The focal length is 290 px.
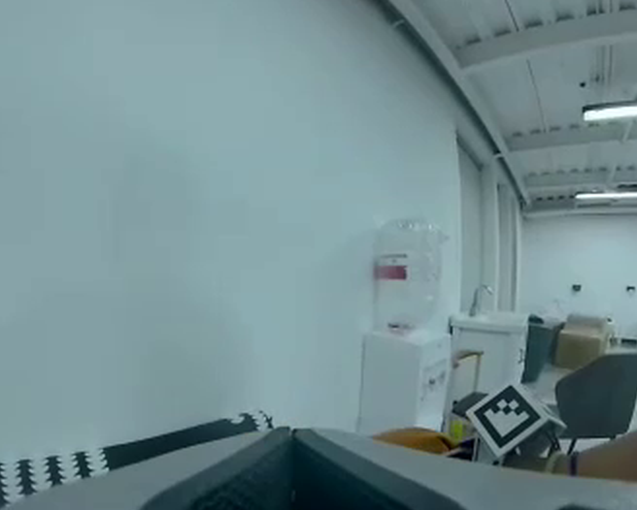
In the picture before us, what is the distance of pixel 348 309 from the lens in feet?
3.84

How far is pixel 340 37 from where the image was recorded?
1275 millimetres

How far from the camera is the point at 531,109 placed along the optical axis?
9.016 ft

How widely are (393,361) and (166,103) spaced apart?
3.837 ft

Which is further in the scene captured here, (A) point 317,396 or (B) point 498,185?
(B) point 498,185

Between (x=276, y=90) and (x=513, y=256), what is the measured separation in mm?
4847

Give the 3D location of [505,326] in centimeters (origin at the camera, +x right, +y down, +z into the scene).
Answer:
(128.1, 45.8, 180.8)

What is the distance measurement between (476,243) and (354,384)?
280.3 cm

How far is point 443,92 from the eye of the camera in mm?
2247

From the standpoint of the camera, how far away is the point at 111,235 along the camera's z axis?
571 mm

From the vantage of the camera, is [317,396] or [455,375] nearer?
[317,396]

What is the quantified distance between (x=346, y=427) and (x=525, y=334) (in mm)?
1835

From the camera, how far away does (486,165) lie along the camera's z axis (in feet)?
11.76

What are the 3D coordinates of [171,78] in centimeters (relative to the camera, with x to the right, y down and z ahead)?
(-38.5, -49.5, 69.2)

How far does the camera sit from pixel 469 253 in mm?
3043

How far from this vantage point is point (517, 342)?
1793 mm

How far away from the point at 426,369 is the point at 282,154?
95.5 centimetres

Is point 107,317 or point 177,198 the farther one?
point 177,198

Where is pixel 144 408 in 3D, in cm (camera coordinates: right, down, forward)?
(-42.0, 37.0, 58.0)

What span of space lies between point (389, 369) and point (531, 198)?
5.83 meters

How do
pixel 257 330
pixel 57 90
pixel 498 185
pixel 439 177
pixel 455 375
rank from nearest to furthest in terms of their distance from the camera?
pixel 57 90 → pixel 257 330 → pixel 455 375 → pixel 439 177 → pixel 498 185

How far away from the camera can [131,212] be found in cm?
60.6

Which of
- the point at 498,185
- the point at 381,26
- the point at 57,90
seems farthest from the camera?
the point at 498,185
